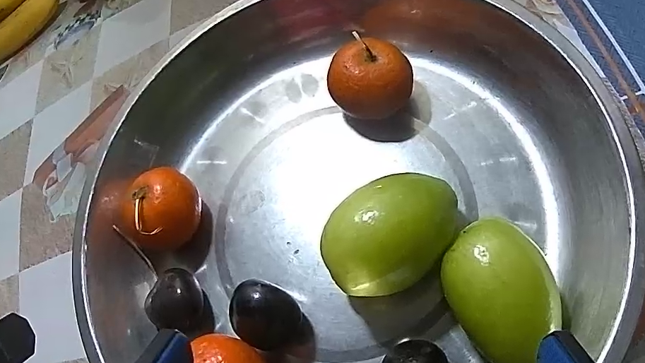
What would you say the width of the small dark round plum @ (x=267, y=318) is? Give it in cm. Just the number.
2.9
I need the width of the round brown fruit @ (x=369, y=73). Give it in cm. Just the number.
3.6
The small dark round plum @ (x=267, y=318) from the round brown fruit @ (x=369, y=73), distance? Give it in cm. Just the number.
10.4
